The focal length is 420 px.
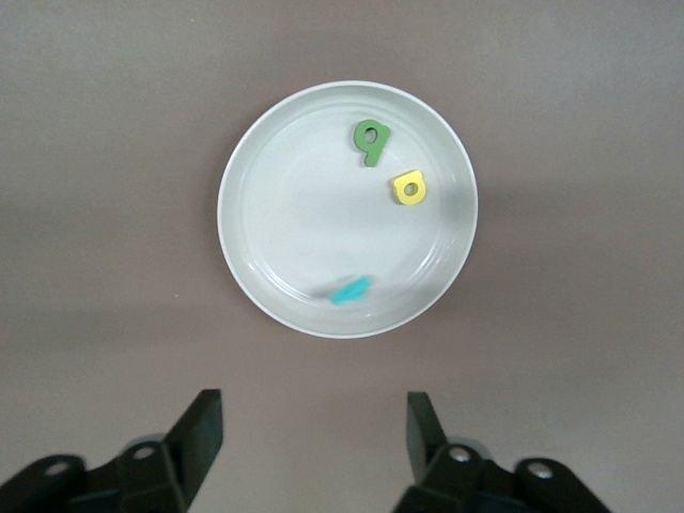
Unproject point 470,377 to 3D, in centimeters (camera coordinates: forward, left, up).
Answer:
(40.3, -12.3, -11.7)

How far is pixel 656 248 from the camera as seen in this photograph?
38.2 cm

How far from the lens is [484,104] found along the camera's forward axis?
32.1 cm

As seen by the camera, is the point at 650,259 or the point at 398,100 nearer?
the point at 398,100

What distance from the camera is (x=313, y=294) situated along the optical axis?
349mm

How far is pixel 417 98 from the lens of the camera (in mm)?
291

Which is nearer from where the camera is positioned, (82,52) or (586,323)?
(82,52)

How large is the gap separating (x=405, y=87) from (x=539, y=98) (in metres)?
0.109

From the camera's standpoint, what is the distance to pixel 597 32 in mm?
314

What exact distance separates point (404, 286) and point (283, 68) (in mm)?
195

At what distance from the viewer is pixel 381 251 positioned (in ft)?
1.134

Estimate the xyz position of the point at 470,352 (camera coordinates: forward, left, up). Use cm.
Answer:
(39.3, -12.0, -9.0)

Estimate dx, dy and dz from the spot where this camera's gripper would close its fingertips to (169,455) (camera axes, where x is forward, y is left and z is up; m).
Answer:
(-0.050, 0.038, 0.005)

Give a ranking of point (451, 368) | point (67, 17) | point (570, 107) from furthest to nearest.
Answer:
point (451, 368), point (570, 107), point (67, 17)

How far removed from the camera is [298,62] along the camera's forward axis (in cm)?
29.6

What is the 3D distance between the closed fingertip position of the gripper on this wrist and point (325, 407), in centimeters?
24.5

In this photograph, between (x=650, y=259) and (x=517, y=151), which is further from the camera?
(x=650, y=259)

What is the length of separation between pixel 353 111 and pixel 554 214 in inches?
7.77

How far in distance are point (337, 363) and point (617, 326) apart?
279 millimetres

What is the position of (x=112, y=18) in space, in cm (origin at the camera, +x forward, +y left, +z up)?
(27.3, 15.5, 16.0)

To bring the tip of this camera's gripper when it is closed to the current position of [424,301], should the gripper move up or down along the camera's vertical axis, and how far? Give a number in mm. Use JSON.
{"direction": "up", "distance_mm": 23}

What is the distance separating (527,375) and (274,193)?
0.998 ft

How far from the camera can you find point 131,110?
0.959 ft

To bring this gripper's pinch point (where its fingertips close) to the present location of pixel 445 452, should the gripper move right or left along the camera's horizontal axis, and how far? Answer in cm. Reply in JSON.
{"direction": "right", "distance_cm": 3.8}

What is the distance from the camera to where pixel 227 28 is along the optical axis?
283 millimetres

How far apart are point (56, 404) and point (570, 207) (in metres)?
0.482

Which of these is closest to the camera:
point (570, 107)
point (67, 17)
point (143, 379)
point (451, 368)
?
point (67, 17)
